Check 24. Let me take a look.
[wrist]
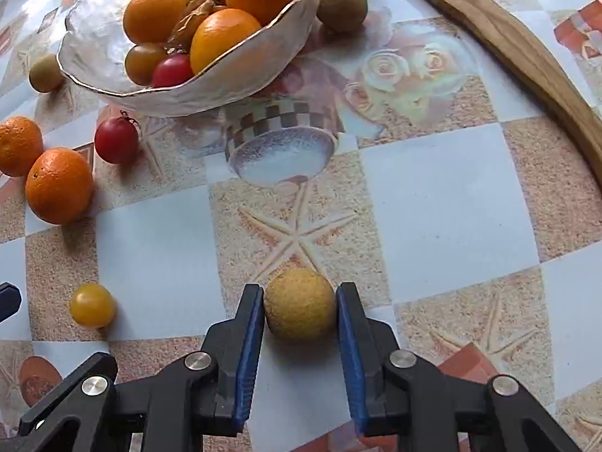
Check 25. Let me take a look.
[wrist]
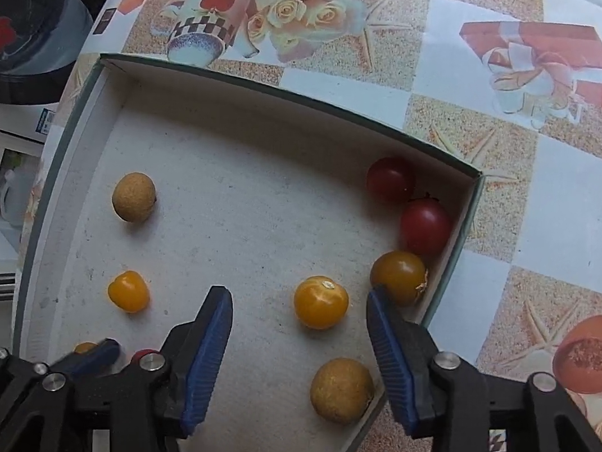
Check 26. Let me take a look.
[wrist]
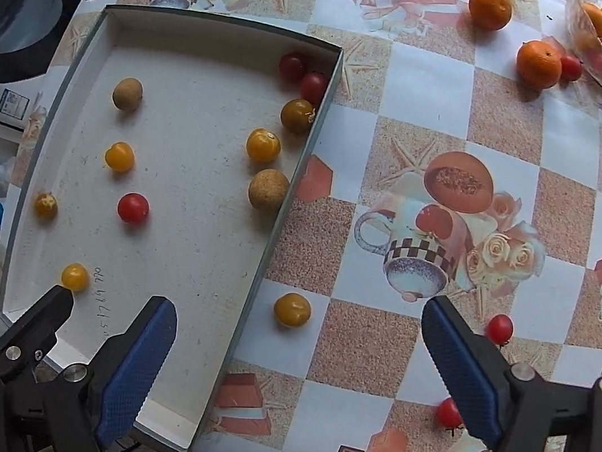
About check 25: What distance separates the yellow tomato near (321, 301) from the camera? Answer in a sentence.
It's 13.5 cm away.
